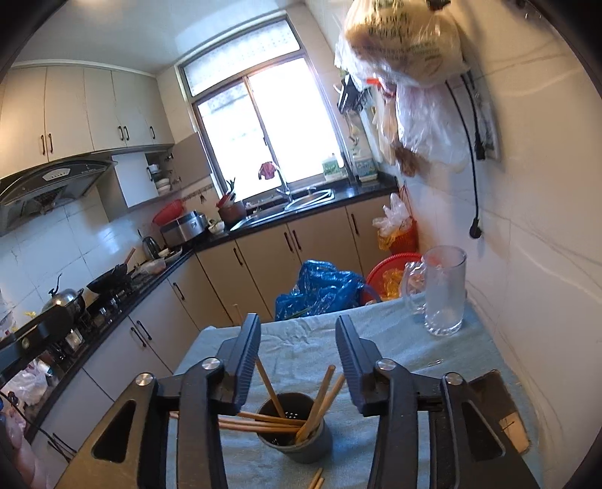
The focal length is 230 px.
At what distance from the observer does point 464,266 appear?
11.80 inches

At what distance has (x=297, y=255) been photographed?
58.17 inches

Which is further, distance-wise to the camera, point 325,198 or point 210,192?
point 210,192

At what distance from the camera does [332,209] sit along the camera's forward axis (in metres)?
1.328

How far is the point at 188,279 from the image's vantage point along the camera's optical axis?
144.9cm

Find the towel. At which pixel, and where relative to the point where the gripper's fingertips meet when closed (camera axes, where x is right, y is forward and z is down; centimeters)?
[301, 338], offset (0.9, 36.6, 13.9)

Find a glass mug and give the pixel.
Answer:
(444,289)

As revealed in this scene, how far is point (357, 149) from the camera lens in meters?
1.510

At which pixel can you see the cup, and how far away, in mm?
[308,451], 210 mm

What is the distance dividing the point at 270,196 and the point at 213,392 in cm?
202.1

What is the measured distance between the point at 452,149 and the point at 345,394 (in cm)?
56.1

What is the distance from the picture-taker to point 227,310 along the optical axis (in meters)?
1.776

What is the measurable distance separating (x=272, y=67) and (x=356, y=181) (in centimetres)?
127.7

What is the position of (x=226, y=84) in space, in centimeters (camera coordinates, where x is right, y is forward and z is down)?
(-63.4, 157.3, -158.9)

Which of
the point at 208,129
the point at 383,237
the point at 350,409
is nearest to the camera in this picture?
the point at 350,409

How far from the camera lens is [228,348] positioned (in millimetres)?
92

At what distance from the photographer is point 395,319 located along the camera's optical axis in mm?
447

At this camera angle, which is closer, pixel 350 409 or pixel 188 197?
pixel 350 409

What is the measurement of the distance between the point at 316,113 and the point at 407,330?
1.822 m

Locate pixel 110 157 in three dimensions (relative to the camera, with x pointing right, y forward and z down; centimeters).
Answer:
(-129.0, 109.5, -70.8)
